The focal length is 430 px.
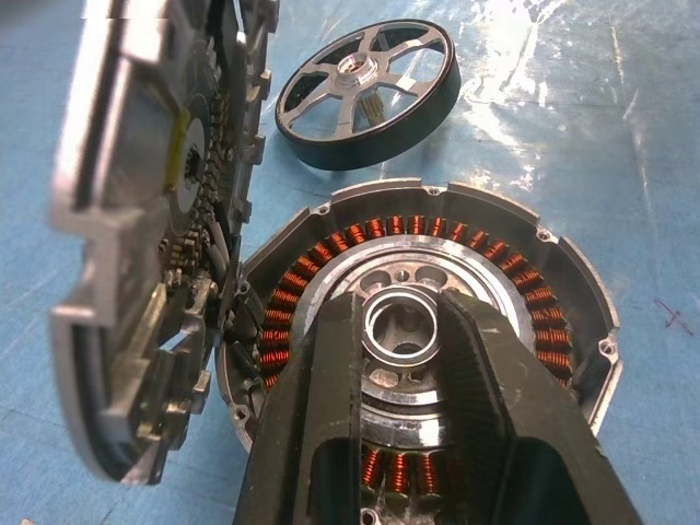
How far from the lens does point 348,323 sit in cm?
8.2

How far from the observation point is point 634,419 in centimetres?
11.4

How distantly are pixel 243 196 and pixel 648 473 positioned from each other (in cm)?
12.4

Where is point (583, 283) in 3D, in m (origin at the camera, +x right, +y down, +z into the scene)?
(0.058, 0.005, 0.106)

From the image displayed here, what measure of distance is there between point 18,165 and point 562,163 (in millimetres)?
262

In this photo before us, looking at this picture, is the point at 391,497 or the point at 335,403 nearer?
the point at 335,403

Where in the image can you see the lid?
(153, 251)

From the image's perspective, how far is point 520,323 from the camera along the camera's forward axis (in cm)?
10.5

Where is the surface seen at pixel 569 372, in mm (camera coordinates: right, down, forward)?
(50, 24, 96)

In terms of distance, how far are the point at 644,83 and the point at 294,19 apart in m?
0.213

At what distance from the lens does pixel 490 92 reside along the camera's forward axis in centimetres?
21.7

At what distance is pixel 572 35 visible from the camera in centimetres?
24.3

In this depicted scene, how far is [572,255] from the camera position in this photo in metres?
0.109

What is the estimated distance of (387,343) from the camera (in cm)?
10.4

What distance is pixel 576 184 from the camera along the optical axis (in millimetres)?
171

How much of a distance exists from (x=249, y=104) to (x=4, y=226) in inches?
6.24

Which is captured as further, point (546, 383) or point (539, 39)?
point (539, 39)

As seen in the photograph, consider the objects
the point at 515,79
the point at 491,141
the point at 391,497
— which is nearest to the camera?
the point at 391,497
